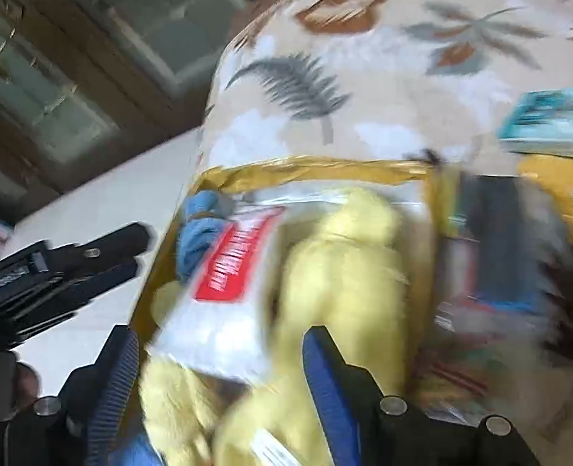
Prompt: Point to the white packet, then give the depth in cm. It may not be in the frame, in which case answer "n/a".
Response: [225, 299], 19cm

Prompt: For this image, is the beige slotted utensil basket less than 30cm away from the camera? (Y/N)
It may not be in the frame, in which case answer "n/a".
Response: n/a

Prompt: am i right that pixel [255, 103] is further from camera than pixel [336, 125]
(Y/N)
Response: Y.

